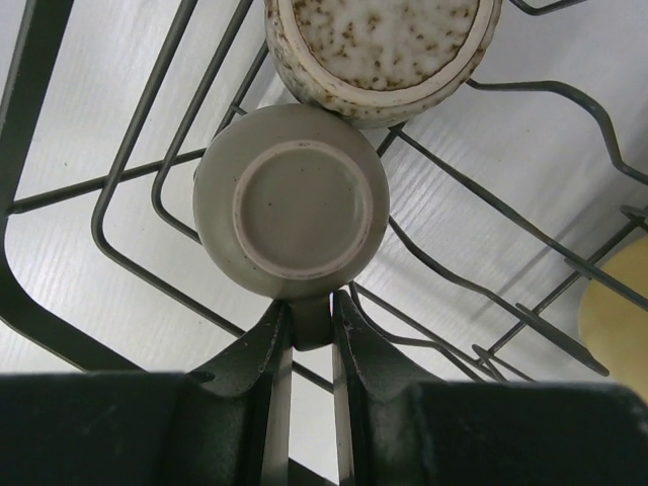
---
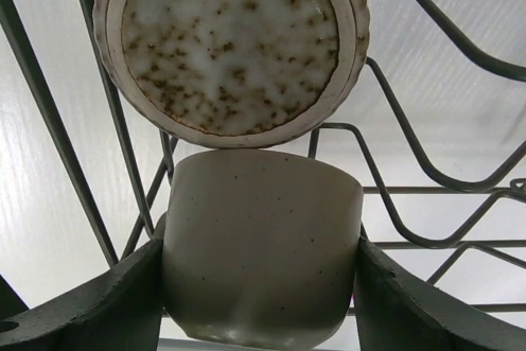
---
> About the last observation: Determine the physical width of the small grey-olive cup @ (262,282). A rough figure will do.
approximately 58 mm
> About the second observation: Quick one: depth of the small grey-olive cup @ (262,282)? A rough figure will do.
approximately 109 mm
